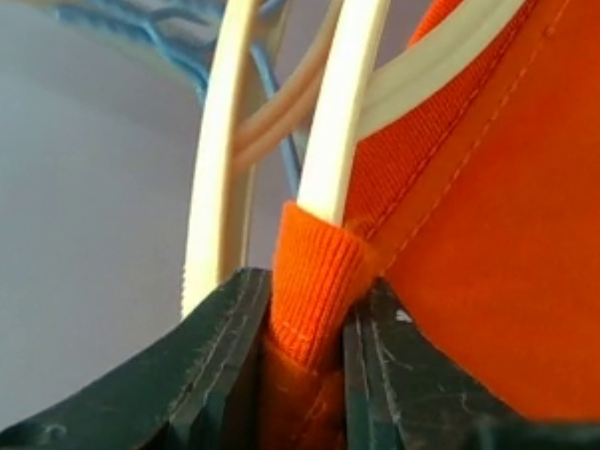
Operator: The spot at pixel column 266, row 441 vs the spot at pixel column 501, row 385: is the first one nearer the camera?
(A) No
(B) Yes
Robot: B
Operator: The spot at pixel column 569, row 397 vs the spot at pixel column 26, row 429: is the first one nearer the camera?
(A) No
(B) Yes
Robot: A
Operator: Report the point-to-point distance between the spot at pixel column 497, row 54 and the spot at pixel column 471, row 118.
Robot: 1.8 cm.
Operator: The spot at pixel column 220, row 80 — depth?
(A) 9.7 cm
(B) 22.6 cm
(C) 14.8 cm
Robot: C
